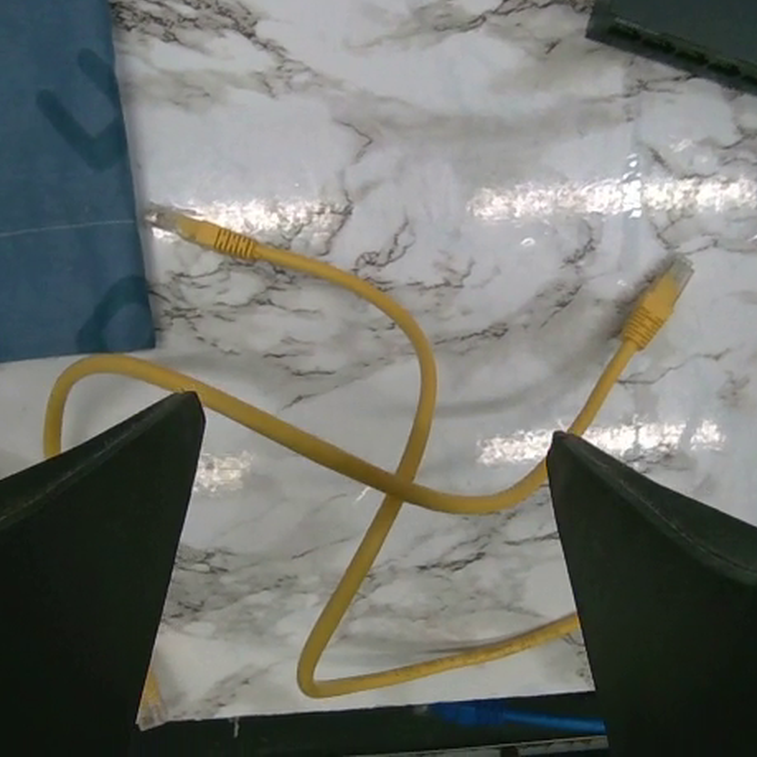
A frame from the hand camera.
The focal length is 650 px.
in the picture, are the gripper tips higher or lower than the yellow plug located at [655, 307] Lower.
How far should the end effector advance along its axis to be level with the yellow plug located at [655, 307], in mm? About 108 millimeters.
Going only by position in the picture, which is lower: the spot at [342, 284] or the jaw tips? The jaw tips.
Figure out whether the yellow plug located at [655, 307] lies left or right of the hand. Right.
